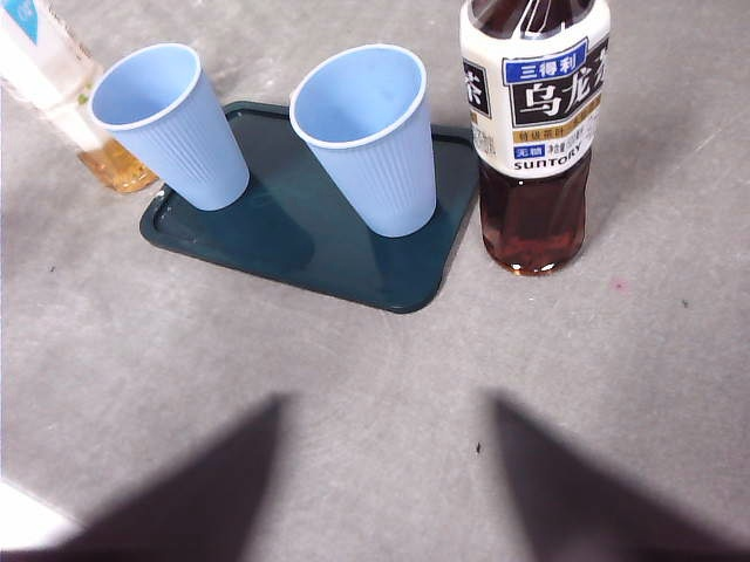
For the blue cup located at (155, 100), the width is 0.070 m.
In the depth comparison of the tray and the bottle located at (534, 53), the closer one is the bottle.
